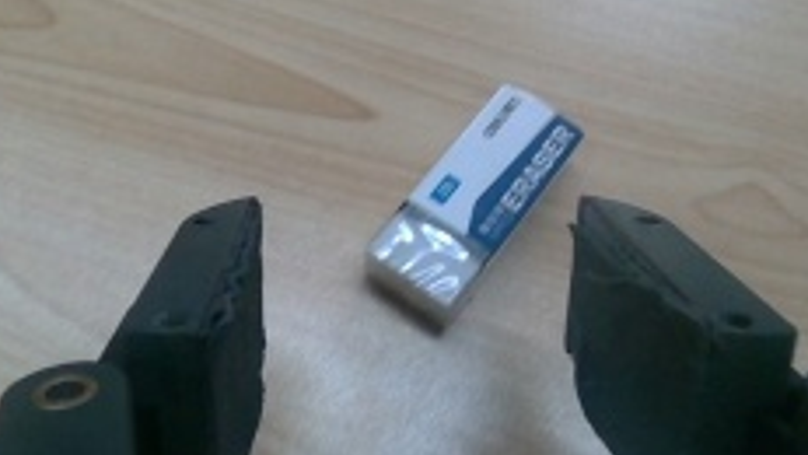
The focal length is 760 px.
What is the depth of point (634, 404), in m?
0.081
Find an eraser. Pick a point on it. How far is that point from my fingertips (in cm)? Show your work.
Where the fingertips would meet: pixel (412, 257), depth ≈ 11.2 cm
Eraser: pixel (473, 201), depth ≈ 12.9 cm
Forward = object depth - fingertip depth = 12.9 - 11.2 = 1.7 cm
Right of the fingertips ≈ 1.2 cm
Down from the fingertips ≈ -0.8 cm
Straight-line distance = √(forward² + right² + down²) = √(1.7² + 1.2² + (-0.8)²) = 2.2 cm
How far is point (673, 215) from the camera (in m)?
0.140
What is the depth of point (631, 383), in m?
0.082
